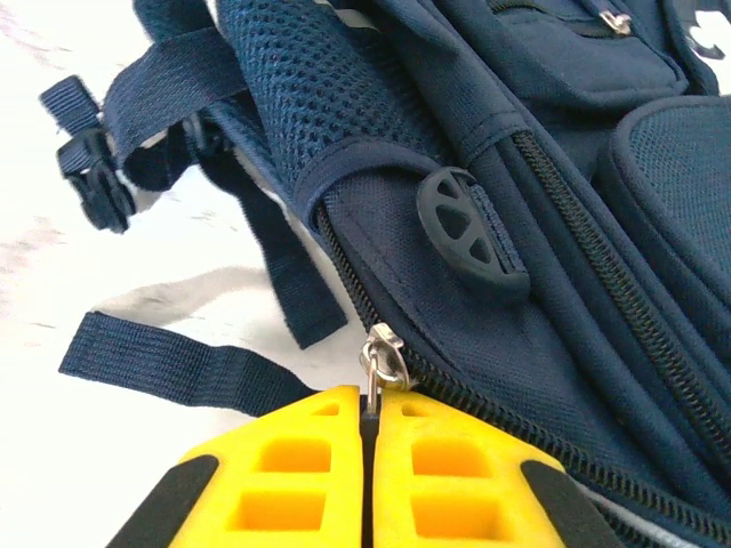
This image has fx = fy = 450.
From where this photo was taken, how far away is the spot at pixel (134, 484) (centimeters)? roughly 16.6cm
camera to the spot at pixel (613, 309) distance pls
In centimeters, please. roughly 11.6cm
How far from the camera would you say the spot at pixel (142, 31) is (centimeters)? roughly 20.8cm
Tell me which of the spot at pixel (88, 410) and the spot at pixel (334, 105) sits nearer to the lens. the spot at pixel (334, 105)
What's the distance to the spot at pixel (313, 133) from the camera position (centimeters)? roughly 11.6cm
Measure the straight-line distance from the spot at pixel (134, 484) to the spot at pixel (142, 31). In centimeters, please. roughly 19.8cm
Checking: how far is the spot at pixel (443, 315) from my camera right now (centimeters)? roughly 10.4cm
